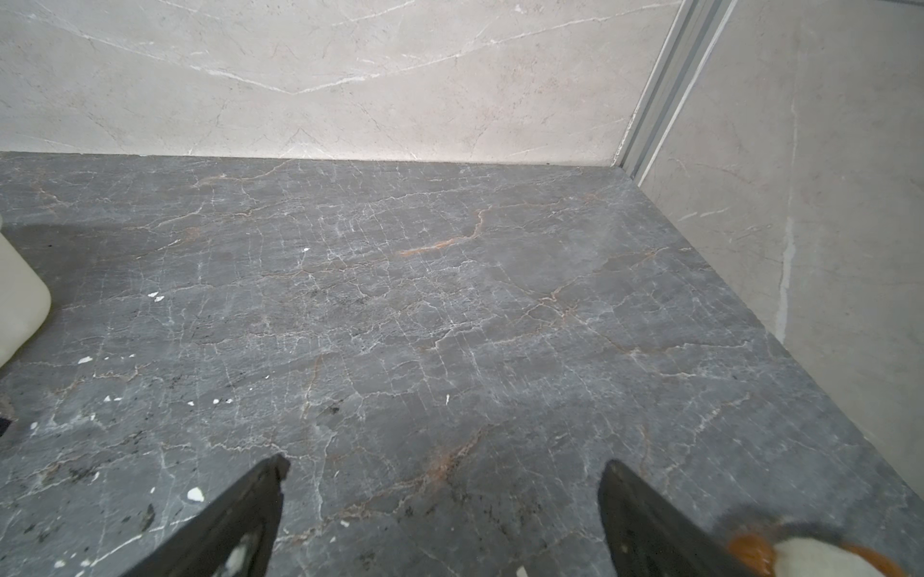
Which way and how far, horizontally and vertically, to line the fingers up with the small brown-and-white plush toy? Report lengths in m.
Answer: Right by 0.149 m / down by 0.072 m
fingertips to the small brown-and-white plush toy, forward component along the tool axis only? Report lengths in m.
Answer: 0.015 m
